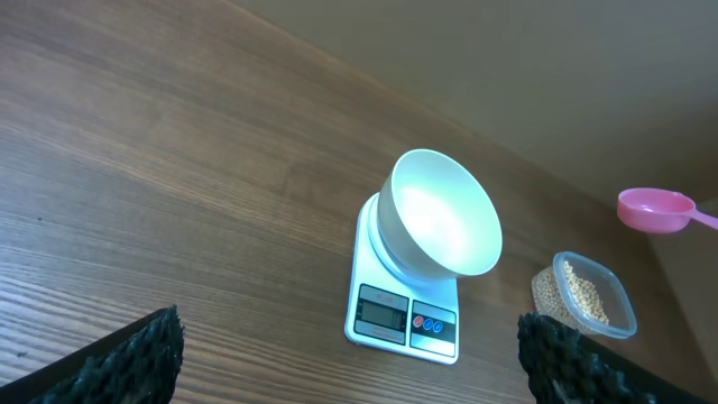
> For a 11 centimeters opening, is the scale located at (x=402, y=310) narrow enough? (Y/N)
N
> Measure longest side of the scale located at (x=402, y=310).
About 24.8 centimeters
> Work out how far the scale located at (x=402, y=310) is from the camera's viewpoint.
About 42.3 centimeters
